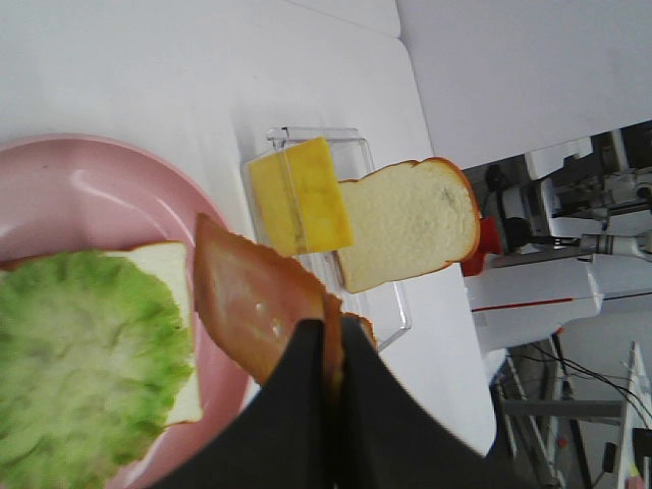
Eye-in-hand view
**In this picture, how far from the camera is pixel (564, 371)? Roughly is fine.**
299 cm.

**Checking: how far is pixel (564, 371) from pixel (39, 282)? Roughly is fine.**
327 cm.

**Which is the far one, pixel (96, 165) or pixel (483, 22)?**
Pixel (483, 22).

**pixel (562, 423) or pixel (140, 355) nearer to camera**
Pixel (140, 355).

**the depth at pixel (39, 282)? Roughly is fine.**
24 cm.

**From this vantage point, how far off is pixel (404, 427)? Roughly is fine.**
7 cm.

